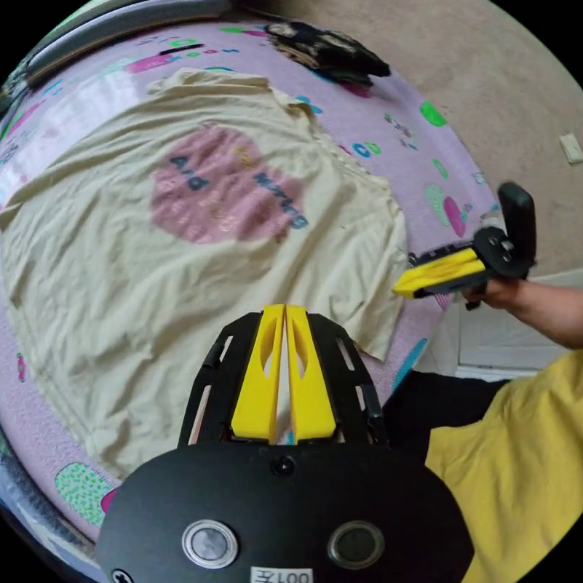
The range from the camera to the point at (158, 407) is 0.173 meters.
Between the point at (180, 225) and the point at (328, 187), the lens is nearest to the point at (180, 225).
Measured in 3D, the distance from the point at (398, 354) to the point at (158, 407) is 0.341 meters.
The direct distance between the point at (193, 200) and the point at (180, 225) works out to 0.039 meters.
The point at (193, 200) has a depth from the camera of 0.230 meters.
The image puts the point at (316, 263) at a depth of 0.271 meters.
